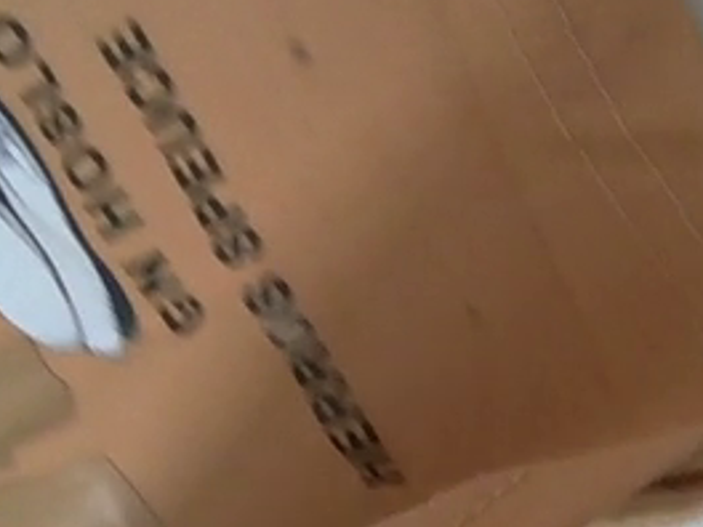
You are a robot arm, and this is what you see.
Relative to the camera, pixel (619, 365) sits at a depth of 5 in.
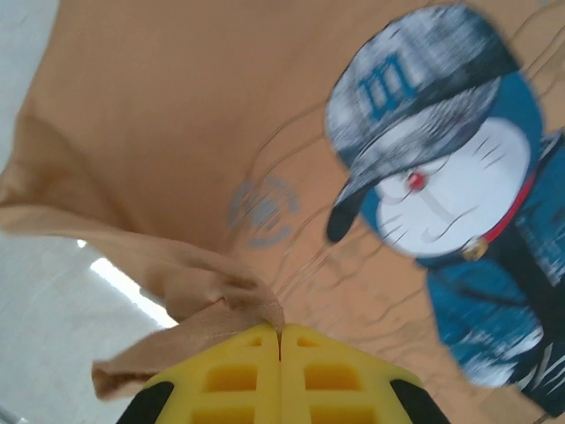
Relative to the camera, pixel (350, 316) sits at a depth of 9 in.
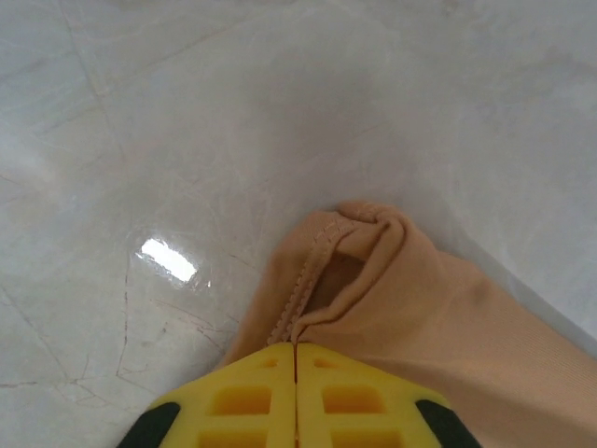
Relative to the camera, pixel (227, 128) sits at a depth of 3 in.
